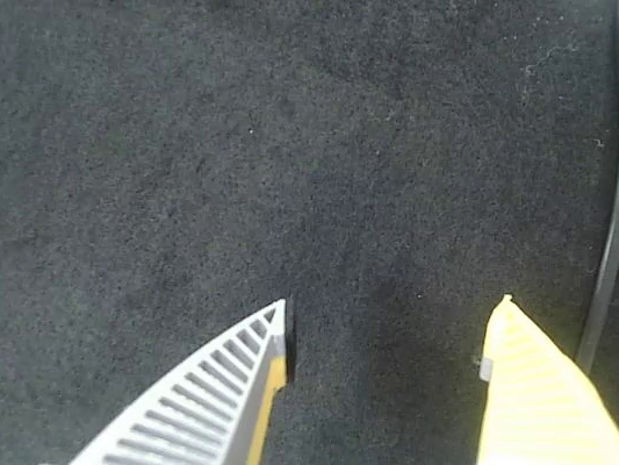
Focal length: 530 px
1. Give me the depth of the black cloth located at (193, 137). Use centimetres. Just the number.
17.1
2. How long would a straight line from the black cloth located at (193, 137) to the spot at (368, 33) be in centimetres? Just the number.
6.7
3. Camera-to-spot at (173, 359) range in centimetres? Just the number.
16.3
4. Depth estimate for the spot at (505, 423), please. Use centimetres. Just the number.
8.6
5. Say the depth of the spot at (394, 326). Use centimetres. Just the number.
16.3
